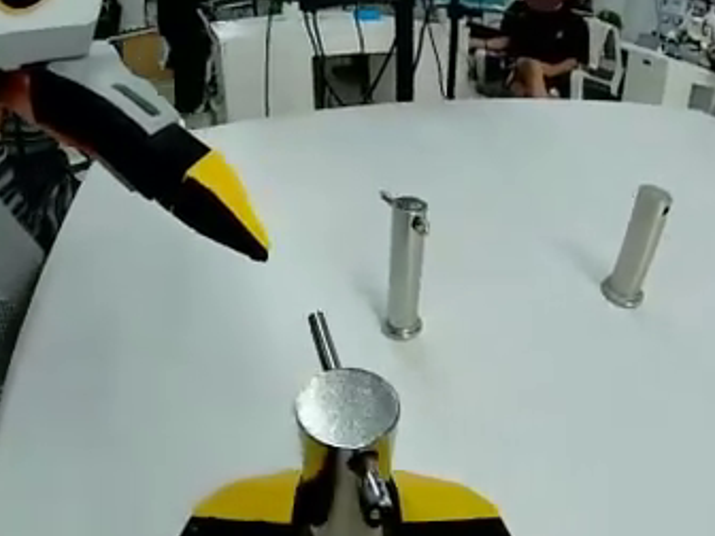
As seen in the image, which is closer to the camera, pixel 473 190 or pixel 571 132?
pixel 473 190

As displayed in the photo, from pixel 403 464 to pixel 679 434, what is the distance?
0.121 m

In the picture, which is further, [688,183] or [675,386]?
[688,183]

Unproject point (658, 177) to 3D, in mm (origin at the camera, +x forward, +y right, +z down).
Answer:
(381, 309, -92)

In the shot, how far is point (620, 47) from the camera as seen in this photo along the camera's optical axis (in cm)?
271.6

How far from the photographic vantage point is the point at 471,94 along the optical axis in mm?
2212

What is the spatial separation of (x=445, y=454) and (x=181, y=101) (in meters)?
3.618

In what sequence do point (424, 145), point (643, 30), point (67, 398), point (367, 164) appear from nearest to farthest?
point (67, 398), point (367, 164), point (424, 145), point (643, 30)

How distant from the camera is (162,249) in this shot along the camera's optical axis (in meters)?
0.262

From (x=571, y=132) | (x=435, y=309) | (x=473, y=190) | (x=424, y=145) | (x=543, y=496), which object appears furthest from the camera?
(x=571, y=132)

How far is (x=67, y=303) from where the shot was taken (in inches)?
8.53

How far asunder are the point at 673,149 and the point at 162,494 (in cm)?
63.5

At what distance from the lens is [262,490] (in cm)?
9.3

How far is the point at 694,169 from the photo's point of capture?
41.9 centimetres

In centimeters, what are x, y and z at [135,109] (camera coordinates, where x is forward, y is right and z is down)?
(16.3, -9.1, -6.7)

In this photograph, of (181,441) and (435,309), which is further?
(435,309)

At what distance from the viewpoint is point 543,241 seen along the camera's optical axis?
0.270m

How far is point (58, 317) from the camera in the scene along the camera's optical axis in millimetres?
206

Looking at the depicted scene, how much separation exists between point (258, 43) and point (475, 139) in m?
1.635

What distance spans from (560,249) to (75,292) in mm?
294

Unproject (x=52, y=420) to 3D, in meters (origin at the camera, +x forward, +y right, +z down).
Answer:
(0.150, -0.127, 0.064)

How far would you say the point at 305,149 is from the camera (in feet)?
1.328

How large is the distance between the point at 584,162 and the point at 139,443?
429 millimetres
